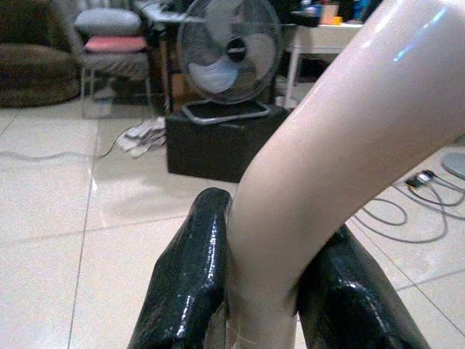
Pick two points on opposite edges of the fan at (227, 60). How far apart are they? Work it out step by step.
Physical size ≈ 41.7 cm
Opposite edges: (180, 62), (279, 59)
Size in the image = √((279 - 180)² + (62 - 59)²) = 99 px
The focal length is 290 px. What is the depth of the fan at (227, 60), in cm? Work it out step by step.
Depth = focal length · physical size / size in the image = 290 · 41.7 / 99 = 122.2 cm
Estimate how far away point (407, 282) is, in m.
0.964
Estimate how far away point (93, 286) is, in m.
0.895
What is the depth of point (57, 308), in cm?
83.4
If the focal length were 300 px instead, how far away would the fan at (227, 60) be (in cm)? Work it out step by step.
Depth = focal length · physical size / size in the image = 300 · 41.7 / 99 = 126.4 cm
